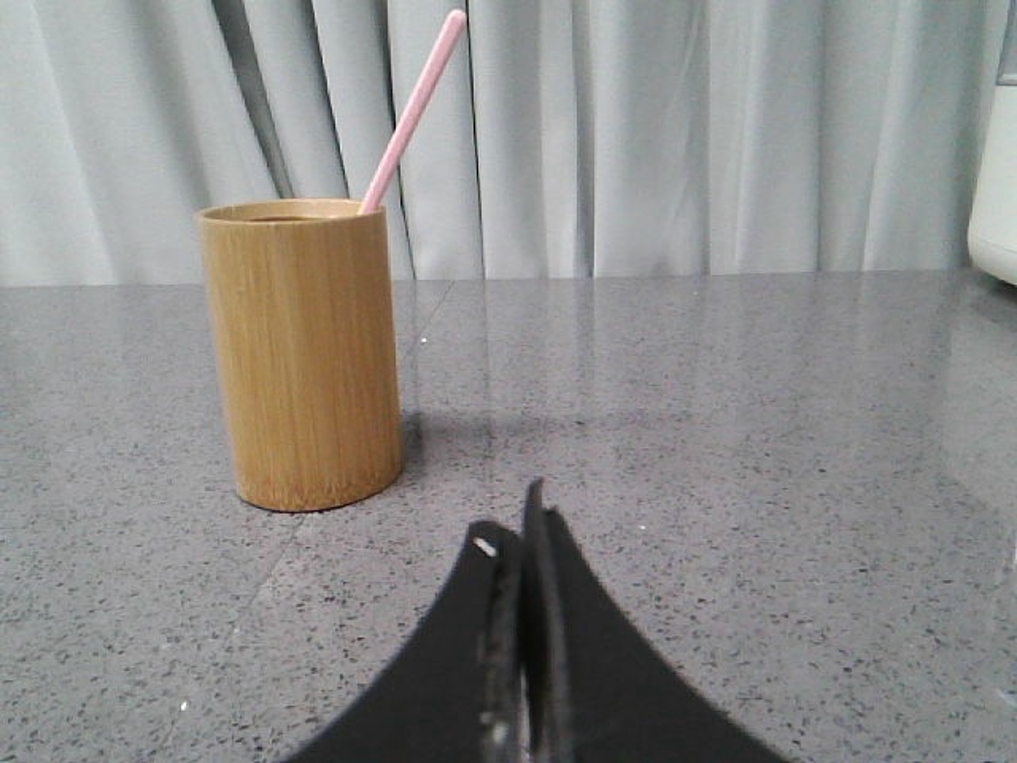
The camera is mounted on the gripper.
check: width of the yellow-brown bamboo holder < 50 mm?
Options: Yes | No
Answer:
No
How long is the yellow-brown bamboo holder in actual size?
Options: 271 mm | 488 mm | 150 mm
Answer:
150 mm
